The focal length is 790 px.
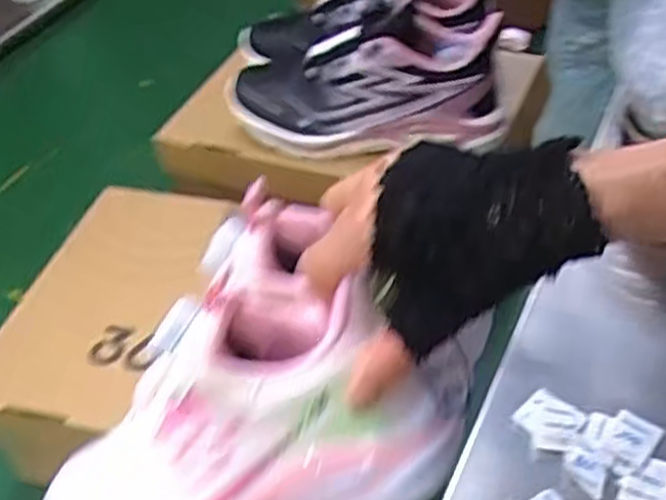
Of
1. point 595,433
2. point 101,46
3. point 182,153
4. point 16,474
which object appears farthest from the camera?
point 101,46

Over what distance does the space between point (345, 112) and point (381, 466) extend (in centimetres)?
40.5

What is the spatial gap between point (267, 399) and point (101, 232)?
0.375 m

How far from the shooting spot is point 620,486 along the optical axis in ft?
1.775

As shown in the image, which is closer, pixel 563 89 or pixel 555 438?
pixel 555 438

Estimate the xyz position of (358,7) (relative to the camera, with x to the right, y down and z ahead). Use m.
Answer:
(0.025, -0.217, 0.731)

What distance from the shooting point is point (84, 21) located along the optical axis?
1237 mm

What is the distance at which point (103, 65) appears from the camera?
127.3cm

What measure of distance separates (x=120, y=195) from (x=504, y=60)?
1.328 feet

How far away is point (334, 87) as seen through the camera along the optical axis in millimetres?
687

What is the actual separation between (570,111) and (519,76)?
17.6 centimetres

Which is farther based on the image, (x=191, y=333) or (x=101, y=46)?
(x=101, y=46)

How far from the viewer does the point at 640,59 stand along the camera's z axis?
2.151 feet

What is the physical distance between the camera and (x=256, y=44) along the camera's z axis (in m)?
0.805

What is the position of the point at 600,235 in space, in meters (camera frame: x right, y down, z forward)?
(0.108, -0.006, 0.310)

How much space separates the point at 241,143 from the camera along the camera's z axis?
0.735 metres

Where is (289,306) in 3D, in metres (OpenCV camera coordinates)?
(-0.021, 0.028, 0.390)

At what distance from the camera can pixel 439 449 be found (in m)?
0.352

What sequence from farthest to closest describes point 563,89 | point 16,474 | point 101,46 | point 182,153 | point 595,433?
point 101,46 → point 563,89 → point 182,153 → point 16,474 → point 595,433

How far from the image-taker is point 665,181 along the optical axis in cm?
31.5

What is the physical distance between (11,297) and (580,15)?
81.2 centimetres

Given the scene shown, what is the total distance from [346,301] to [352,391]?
0.039m

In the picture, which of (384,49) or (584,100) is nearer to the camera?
(384,49)
